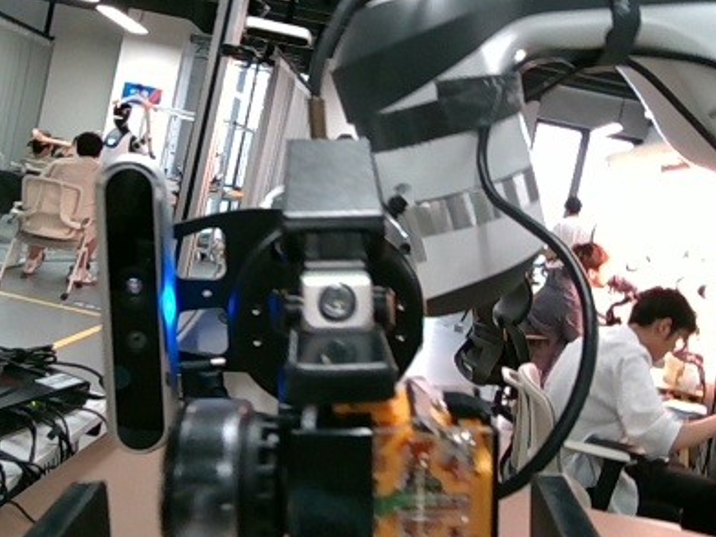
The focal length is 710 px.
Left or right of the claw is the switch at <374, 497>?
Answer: right
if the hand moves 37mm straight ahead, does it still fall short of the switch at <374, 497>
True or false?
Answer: false
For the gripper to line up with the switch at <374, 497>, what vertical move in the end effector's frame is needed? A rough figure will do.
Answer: 10mm down
